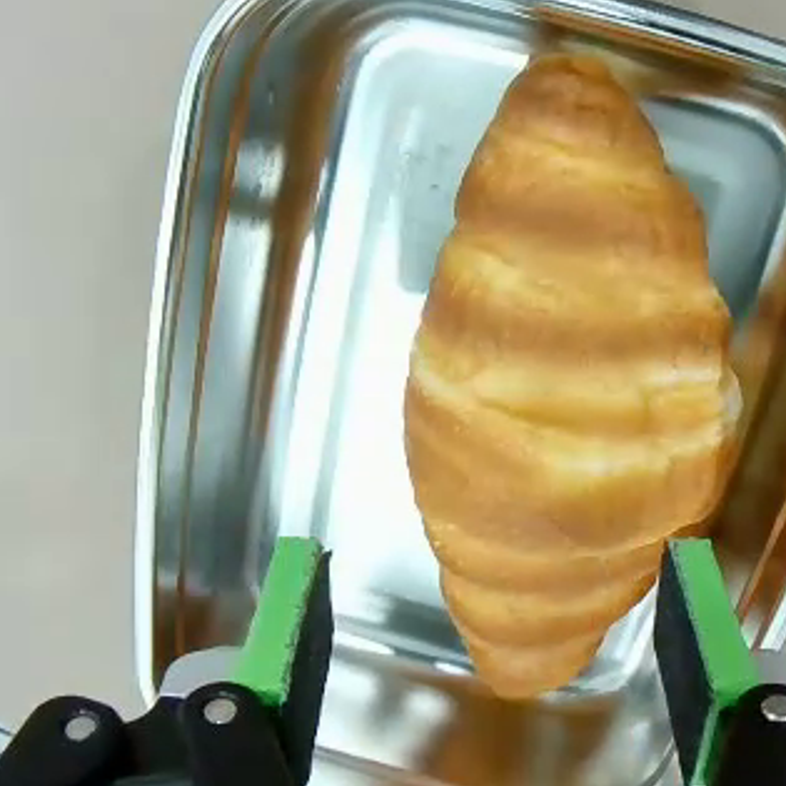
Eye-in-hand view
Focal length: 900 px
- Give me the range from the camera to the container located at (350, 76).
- Its depth is about 183mm.
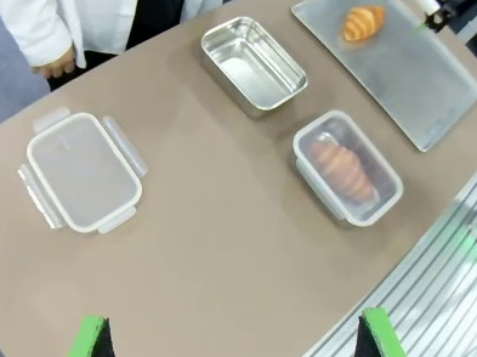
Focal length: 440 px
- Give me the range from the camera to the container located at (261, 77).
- Its depth is about 798mm.
